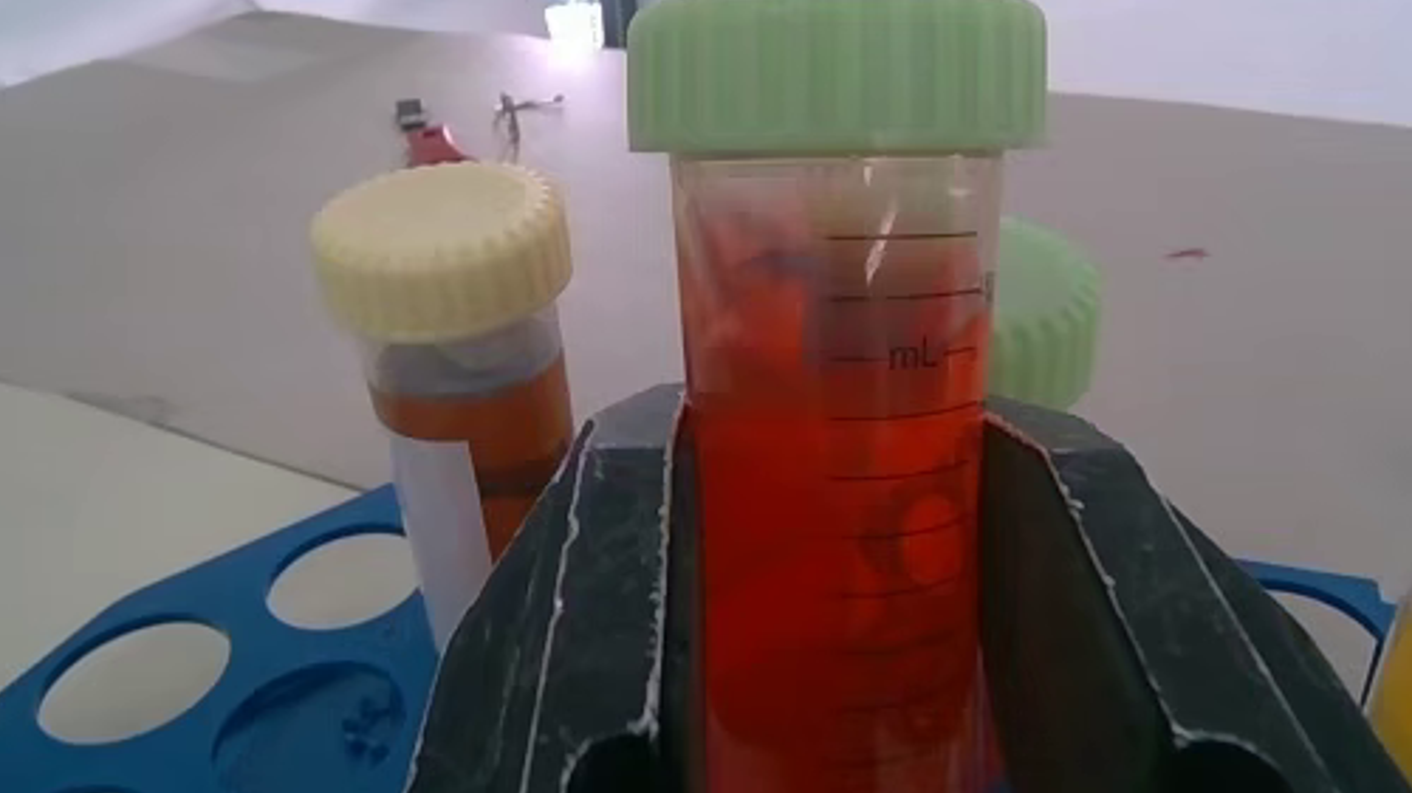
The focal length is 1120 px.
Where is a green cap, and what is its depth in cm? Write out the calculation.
Position in the image: (811, 69)
Opposite edges: (628, 67), (1046, 67)
Span in the image = 1046 - 628 = 418 px
True span: about 3.1 cm
Distance = focal length * true span / span in the image = 1120 * 3.1 / 418 = 8.3 cm
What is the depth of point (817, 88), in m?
0.077
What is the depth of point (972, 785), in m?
0.094
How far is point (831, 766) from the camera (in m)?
0.088
